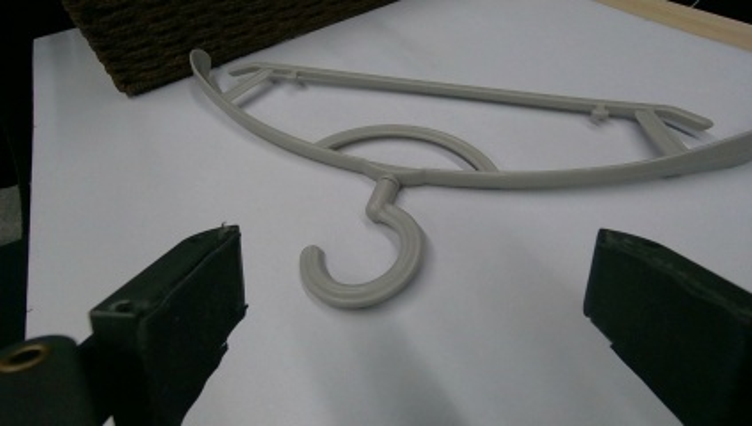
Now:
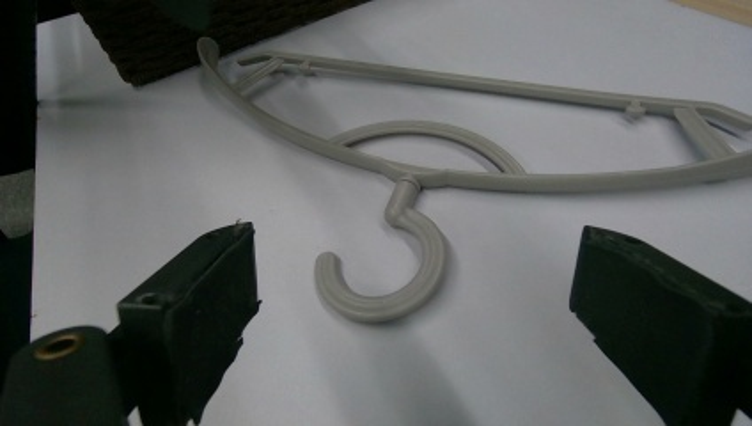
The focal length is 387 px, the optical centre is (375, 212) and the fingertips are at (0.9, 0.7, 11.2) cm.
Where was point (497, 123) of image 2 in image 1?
[473, 126]
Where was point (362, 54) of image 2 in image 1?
[347, 64]
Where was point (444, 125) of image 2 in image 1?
[423, 128]
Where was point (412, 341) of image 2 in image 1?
[391, 325]
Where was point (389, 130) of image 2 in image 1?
[371, 134]
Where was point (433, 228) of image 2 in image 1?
[411, 222]
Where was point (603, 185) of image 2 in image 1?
[571, 181]
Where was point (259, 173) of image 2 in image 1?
[248, 175]
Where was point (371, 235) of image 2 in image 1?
[353, 230]
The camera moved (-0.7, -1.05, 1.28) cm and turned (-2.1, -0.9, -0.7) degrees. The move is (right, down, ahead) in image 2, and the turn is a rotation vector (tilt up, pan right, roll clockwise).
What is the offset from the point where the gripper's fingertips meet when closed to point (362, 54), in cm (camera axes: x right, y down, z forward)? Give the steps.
Match in image 1: (347, 64)
Lens distortion: small
With the camera's turn undone = (347, 64) rotated by (2.1, 0.9, 0.7) degrees = (355, 47)
Shift in x = 355 - 362 = -7 px, too small to triangulate
Depth ~ 32.4 cm
Right of the camera = (x - centre x) * depth / focal length = (362 - 375) * 32.4 / 387 = -1.1 cm
Down from the camera = (y - centre y) * depth / focal length = (54 - 212) * 32.4 / 387 = -13.2 cm
Offset = (right, down, depth) - fingertips = (-1.1, -13.2, 32.4) - (0.9, 0.7, 11.2) = (-2.0, -13.9, 21.2) cm
Would closing now pinch that exact spot? no
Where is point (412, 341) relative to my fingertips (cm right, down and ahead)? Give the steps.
Match in image 1: (391, 325)
Lens distortion: small
With the camera's turn undone = (391, 325) rotated by (2.1, 0.9, 0.7) degrees = (396, 310)
Shift in y = 310 - 341 = -31 px
Pixels from centre = 310 - 212 = 98 px
Depth = (focal length * move down - pixels from centre * move ahead) / shift = (387 * (-1.05) - 98 * 1.28) / (-31) = (-406.35 - 125.44) / (-31) = -531.79 / (-31) = 17.2 cm
Right of the camera = (x - centre x) * depth / focal length = (412 - 375) * 17.2 / 387 = 1.6 cm
Down from the camera = (y - centre y) * depth / focal length = (341 - 212) * 17.2 / 387 = 5.7 cm
Offset = (right, down, depth) - fingertips = (1.6, 5.7, 17.2) - (0.9, 0.7, 11.2) = (0.7, 5.0, 6.0) cm
Would closing now pinch that exact spot? no
